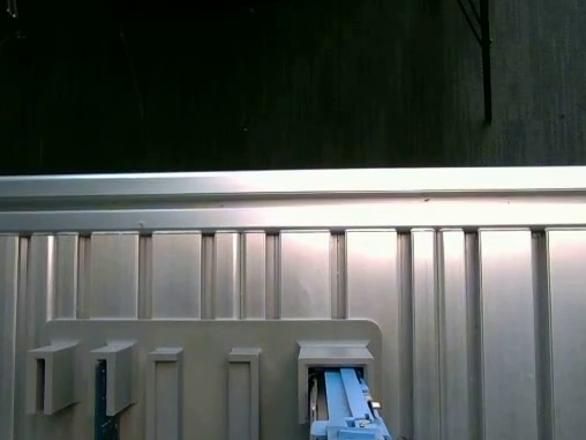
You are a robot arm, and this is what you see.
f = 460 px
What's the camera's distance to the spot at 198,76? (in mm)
1094
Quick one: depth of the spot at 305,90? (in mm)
1076
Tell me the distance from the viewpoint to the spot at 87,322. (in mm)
265
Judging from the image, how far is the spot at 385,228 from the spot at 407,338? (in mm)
67
